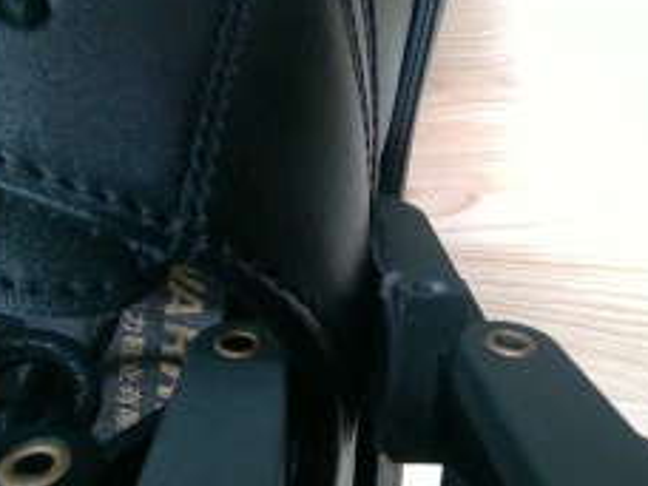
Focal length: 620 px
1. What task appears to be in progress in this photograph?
The gripper appears to be grasping or handling a black leather shoe.
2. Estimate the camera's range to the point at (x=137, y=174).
0.065 metres
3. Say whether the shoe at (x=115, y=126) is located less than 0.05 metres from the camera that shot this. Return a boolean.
false
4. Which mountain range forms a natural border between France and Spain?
The Pyrenees
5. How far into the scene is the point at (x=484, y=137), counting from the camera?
0.326 metres
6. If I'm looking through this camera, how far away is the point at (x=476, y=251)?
0.335 metres
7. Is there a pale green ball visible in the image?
No, there is no pale green ball visible in the image.
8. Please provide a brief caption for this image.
Gripper at a black leather shoe
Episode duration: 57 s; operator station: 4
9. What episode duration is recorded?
The recorded episode duration is 57 seconds.
